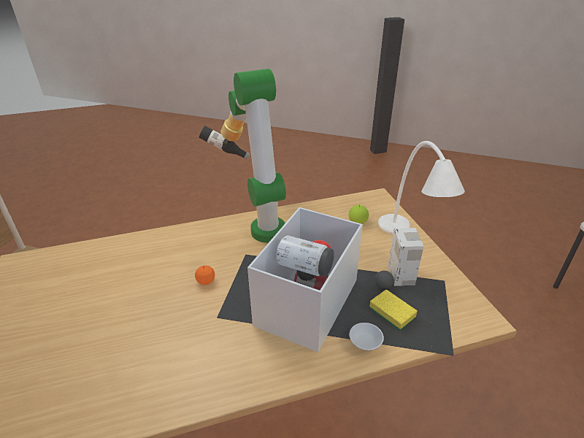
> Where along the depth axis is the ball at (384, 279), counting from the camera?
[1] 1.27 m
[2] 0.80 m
1
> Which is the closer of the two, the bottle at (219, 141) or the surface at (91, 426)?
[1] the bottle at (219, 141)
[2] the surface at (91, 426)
2
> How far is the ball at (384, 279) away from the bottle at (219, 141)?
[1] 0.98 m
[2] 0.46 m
1
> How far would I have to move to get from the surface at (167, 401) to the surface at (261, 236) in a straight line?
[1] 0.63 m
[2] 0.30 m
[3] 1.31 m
1
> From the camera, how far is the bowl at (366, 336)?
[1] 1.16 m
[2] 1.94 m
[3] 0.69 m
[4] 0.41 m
1
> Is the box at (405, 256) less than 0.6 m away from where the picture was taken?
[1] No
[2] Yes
1
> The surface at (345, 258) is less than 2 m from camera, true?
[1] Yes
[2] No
1
